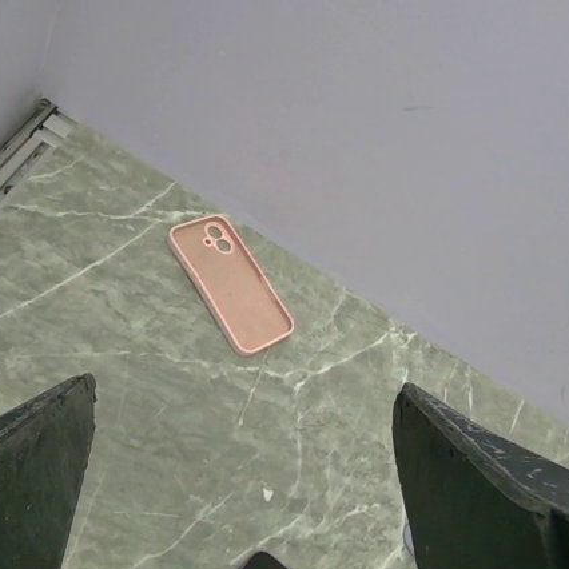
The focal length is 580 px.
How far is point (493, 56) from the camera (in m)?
0.454
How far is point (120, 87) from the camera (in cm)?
57.1
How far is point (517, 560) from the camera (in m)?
0.075
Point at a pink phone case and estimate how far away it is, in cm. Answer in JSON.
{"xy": [207, 246], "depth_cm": 60.1}
